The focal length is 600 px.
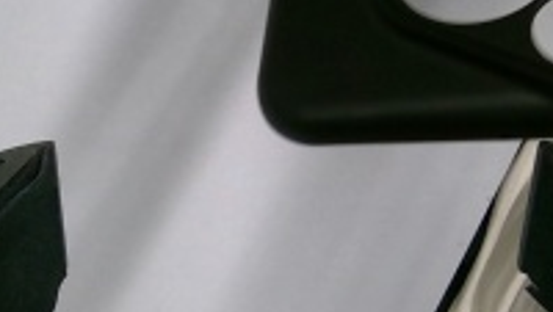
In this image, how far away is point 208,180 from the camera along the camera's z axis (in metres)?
0.232

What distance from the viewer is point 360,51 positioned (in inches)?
4.53

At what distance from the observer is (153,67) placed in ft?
0.759

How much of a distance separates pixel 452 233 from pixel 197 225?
0.109 meters

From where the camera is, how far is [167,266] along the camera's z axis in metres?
0.225

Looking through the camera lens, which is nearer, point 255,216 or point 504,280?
point 255,216

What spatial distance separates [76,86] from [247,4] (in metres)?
0.075

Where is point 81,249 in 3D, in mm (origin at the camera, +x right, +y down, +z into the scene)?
(-72, 35, 218)

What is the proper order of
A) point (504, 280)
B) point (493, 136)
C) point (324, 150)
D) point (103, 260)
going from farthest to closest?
point (504, 280), point (324, 150), point (103, 260), point (493, 136)

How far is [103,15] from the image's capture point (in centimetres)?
22.8

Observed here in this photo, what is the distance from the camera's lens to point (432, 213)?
25.6 cm

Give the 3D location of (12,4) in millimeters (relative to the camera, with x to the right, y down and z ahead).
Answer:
(-98, -56, 220)

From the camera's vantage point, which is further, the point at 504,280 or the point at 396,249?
the point at 504,280

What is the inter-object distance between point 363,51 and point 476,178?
167mm

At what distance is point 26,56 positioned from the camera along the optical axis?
0.720ft

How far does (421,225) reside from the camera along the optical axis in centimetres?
25.4

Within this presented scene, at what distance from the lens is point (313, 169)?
0.801 ft

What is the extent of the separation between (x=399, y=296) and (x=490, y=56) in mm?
164

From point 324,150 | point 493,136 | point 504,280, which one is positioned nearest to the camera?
point 493,136

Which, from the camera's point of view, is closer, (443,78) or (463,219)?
(443,78)

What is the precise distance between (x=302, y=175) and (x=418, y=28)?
13.7cm

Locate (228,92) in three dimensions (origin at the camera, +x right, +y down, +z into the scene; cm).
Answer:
(-1.9, -2.5, 23.8)

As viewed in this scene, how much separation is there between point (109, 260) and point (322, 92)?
137 millimetres
